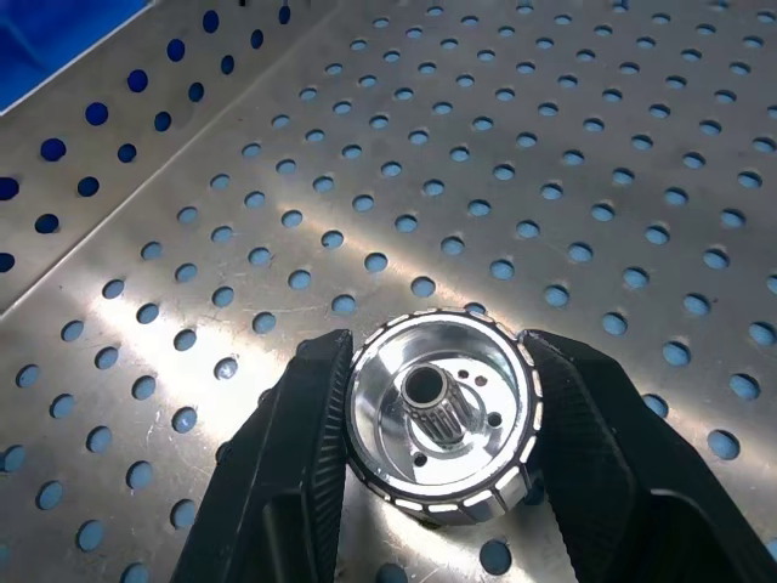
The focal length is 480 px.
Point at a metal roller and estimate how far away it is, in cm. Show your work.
Position in the image: (440, 413)
Edge pixels: (426, 520), (459, 312)
Span in pixels = sqrt((459 - 426)^2 + (520 - 312)^2) = 211 px
Real span ≈ 3.9 cm
Distance from the camera = focal length * real span / span in pixels = 480 * 3.9 / 211 = 8.9 cm
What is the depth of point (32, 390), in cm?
13.1
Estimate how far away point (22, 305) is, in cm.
14.5
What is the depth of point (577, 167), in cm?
15.4
